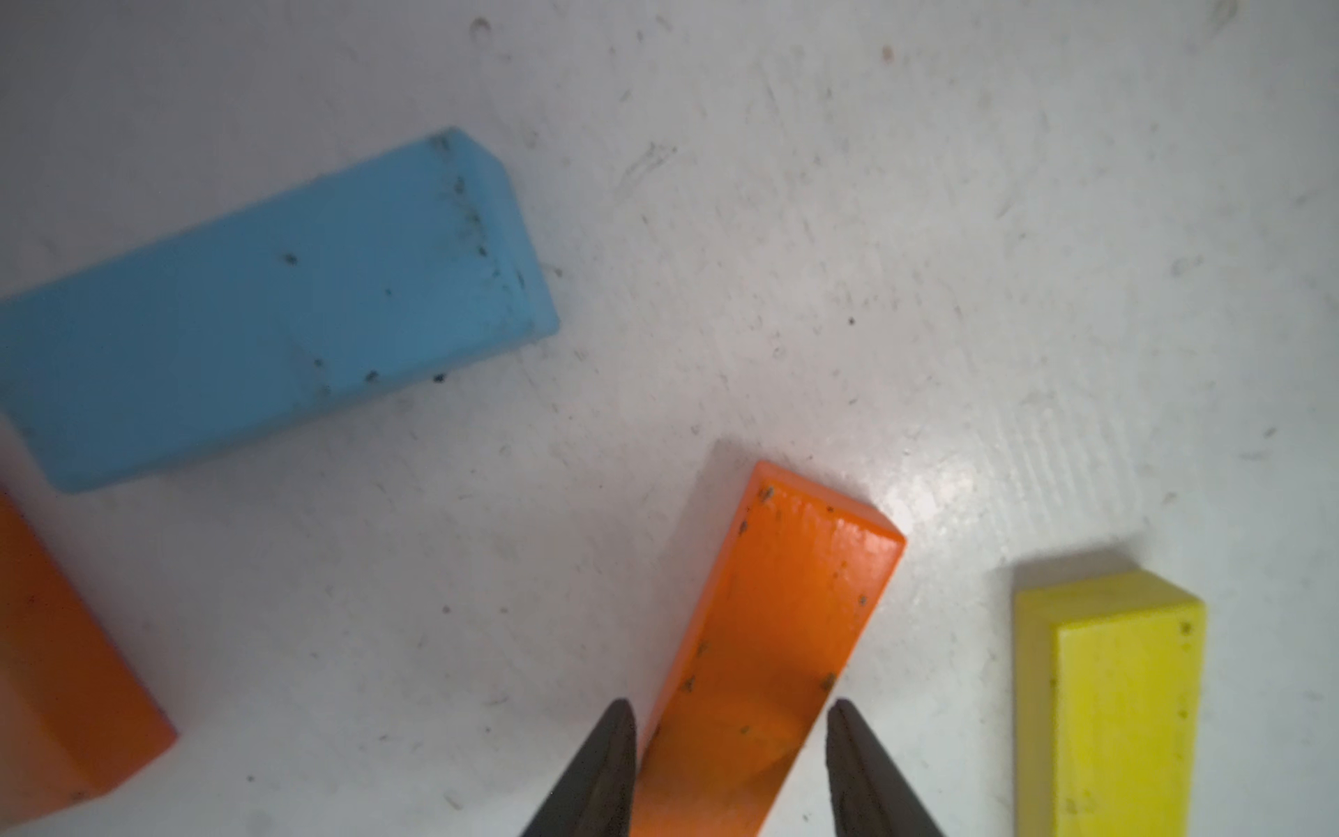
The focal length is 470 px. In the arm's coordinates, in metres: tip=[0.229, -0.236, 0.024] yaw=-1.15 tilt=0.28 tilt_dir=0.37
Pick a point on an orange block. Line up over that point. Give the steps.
Orange block: at (788, 616)
Where the gripper would land: (710, 712)
Gap right in the image ≈ 0.014 m
Gap up in the image ≈ 0.022 m
Image right, in the arm's axes = (cos(yaw), sin(yaw)) = (cos(-1.15), sin(-1.15)) = (0.408, -0.913)
Image up, in the arm's axes = (-sin(yaw), cos(yaw)) = (0.913, 0.408)
Move = gap right * image right + gap up * image up = 0.014 * (0.408, -0.913) + 0.022 * (0.913, 0.408) = (0.026, -0.004) m
Target = tip + move = (0.229, -0.236) + (0.026, -0.004) = (0.255, -0.240) m
Length of the move = sqrt(0.026^2 + (-0.004)^2) = 0.026 m
Lined up to begin with (within 0.02 m)? 0.026 >= 0.02, so no
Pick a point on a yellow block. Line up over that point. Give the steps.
Yellow block: at (1114, 709)
Where the gripper would land: (710, 712)
Gap right in the image ≈ 0.079 m
Gap up in the image ≈ 0.003 m
Image right, in the arm's axes = (cos(yaw), sin(yaw)) = (cos(-1.15), sin(-1.15)) = (0.408, -0.913)
Image up, in the arm's axes = (-sin(yaw), cos(yaw)) = (0.913, 0.408)
Move = gap right * image right + gap up * image up = 0.079 * (0.408, -0.913) + 0.003 * (0.913, 0.408) = (0.035, -0.071) m
Target = tip + move = (0.229, -0.236) + (0.035, -0.071) = (0.264, -0.307) m
Length of the move = sqrt(0.035^2 + (-0.071)^2) = 0.079 m
Lined up to begin with (within 0.02 m)? 0.079 >= 0.02, so no
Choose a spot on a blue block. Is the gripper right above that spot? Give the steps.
Blue block: at (274, 305)
Where the gripper would land: (710, 712)
Gap right in the image ≈ -0.070 m
Gap up in the image ≈ 0.074 m
Image right, in the arm's axes = (cos(yaw), sin(yaw)) = (cos(-1.15), sin(-1.15)) = (0.408, -0.913)
Image up, in the arm's axes = (-sin(yaw), cos(yaw)) = (0.913, 0.408)
Move = gap right * image right + gap up * image up = -0.070 * (0.408, -0.913) + 0.074 * (0.913, 0.408) = (0.039, 0.094) m
Target = tip + move = (0.229, -0.236) + (0.039, 0.094) = (0.268, -0.142) m
Length of the move = sqrt(0.039^2 + 0.094^2) = 0.102 m
Lined up (within 0.02 m)? 0.102 >= 0.02, so no
